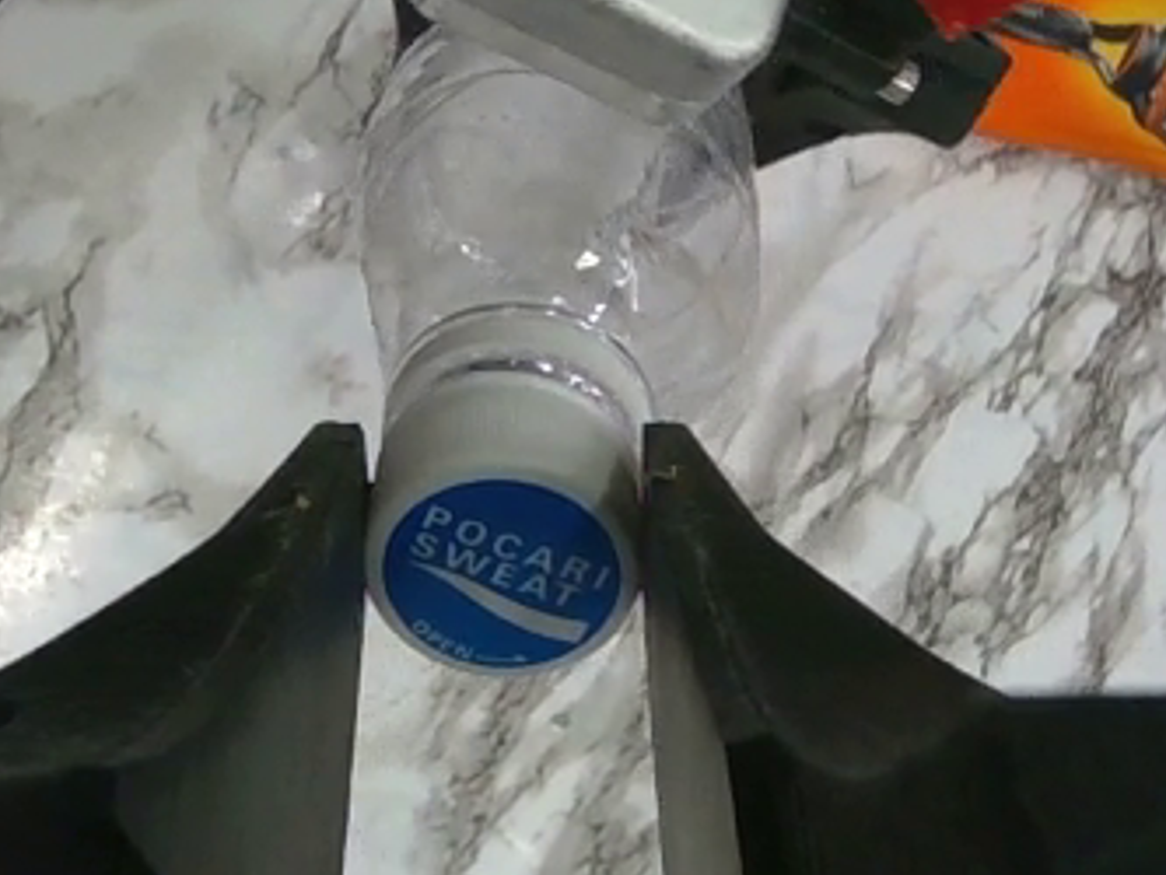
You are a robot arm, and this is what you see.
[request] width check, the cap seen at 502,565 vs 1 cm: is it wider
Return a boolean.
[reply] true
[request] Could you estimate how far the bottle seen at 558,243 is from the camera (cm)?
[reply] around 16 cm
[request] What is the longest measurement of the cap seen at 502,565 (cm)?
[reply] around 4 cm
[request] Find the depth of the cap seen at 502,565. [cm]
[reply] around 13 cm
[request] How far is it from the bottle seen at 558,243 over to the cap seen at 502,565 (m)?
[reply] around 0.04 m
